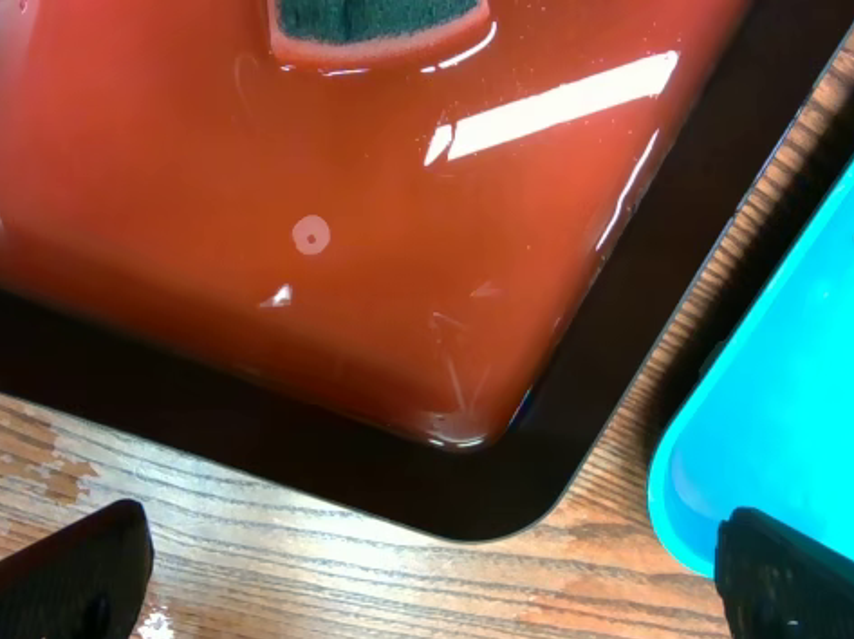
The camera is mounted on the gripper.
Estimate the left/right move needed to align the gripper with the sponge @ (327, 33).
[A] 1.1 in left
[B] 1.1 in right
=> A
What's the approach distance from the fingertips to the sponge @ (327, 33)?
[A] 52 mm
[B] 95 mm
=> B
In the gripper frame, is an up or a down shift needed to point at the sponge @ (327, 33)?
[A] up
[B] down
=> A
